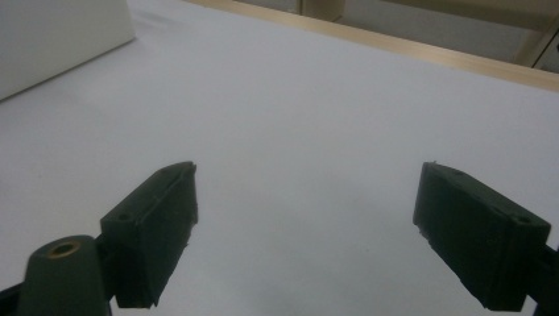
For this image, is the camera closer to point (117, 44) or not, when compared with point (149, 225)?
no
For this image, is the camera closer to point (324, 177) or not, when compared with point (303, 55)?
yes
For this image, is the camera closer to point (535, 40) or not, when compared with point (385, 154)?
no
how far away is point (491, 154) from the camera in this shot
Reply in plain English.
Roughly 24.9 centimetres.
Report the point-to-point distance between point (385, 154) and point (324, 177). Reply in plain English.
Close to 6.1 centimetres.
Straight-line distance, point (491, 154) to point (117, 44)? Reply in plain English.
Roughly 44.9 centimetres.
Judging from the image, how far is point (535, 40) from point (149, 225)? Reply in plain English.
158.9 centimetres
